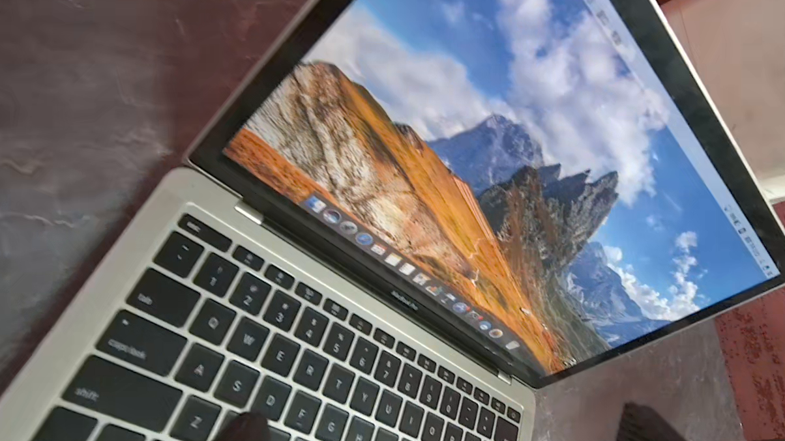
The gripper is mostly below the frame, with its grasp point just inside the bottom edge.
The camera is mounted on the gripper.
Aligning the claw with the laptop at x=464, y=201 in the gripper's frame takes 1.1 cm right and 3.0 cm down.
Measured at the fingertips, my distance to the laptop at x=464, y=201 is 15.0 cm.
